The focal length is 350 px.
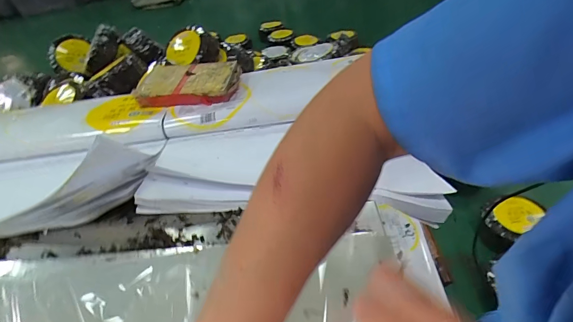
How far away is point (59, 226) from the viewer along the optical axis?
51.8 cm

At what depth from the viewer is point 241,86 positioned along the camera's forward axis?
0.742 m

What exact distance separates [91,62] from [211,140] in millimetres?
1067

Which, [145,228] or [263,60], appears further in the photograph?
[263,60]

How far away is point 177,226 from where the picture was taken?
500 millimetres

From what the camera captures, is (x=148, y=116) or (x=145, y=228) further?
(x=148, y=116)

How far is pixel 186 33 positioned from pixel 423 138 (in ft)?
4.832

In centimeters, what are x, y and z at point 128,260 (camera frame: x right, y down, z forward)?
(-19.7, 12.4, 43.8)

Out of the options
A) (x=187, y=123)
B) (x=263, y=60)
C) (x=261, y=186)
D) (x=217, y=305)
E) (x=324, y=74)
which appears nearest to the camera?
(x=217, y=305)

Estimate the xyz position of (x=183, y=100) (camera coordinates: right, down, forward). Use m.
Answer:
(-0.206, -0.121, 0.702)

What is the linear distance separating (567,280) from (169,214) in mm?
454

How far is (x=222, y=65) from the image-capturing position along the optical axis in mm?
790

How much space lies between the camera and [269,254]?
205 mm

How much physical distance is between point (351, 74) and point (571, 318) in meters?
0.199

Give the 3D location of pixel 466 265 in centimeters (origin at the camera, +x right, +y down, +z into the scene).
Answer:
(53.8, 31.2, 104.7)

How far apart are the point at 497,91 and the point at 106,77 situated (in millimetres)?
1214

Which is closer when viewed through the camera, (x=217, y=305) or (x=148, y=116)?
(x=217, y=305)

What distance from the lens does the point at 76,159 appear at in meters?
0.644

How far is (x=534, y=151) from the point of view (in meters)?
0.195

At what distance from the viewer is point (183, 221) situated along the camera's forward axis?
50.9cm

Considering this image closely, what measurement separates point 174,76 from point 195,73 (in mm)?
55

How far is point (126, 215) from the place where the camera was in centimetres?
52.5

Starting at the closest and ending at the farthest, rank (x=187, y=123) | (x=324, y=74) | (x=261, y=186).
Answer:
(x=261, y=186)
(x=187, y=123)
(x=324, y=74)
